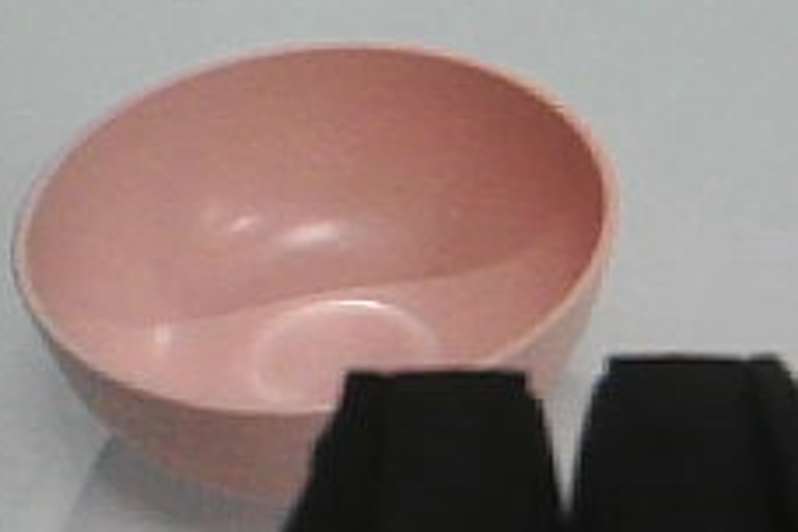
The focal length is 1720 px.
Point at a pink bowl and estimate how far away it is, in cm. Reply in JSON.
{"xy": [313, 239], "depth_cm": 44.3}
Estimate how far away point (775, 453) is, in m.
0.104
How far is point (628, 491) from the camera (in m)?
0.102
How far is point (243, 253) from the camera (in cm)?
43.6
